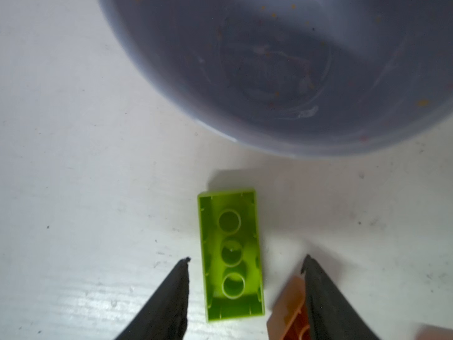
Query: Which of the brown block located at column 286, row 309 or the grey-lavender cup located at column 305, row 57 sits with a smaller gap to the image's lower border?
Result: the brown block
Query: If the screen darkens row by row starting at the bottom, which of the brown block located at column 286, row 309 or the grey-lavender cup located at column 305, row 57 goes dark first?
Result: the brown block
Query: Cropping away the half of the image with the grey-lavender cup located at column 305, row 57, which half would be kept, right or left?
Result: left
